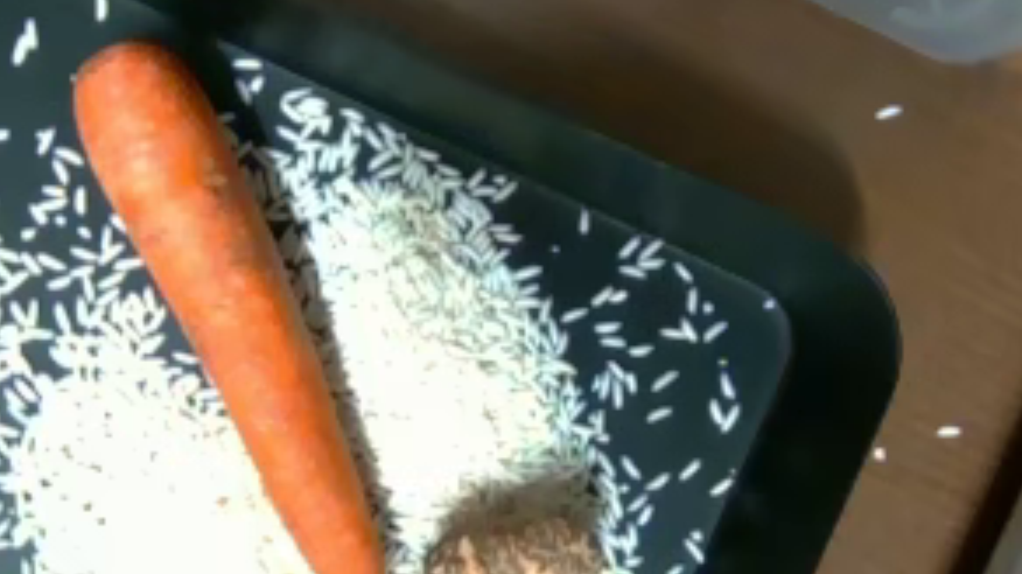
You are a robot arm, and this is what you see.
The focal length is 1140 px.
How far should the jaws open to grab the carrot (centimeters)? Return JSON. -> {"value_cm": 2.3}
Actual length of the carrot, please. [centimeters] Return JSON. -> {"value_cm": 12.6}
